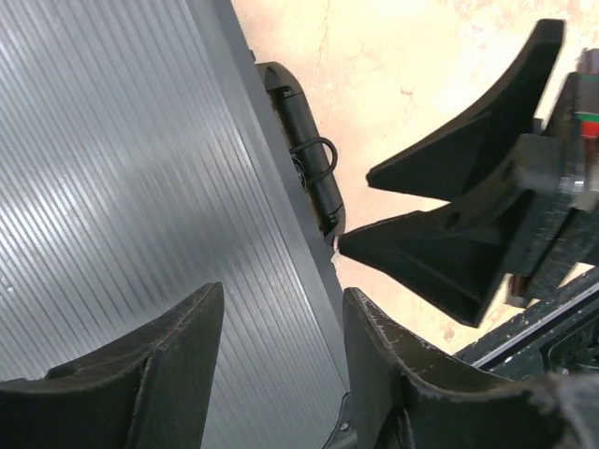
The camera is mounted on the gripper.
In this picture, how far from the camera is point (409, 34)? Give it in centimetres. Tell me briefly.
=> Somewhere near 33.0 centimetres.
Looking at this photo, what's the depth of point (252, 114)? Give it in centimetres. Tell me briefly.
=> I'd say 19.0 centimetres.
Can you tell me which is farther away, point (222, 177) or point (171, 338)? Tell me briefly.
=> Point (222, 177) is the farther one.
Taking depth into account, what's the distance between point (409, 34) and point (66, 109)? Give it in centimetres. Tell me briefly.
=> Roughly 27.2 centimetres in a straight line.
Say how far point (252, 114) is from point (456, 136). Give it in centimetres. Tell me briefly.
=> Roughly 10.2 centimetres in a straight line.
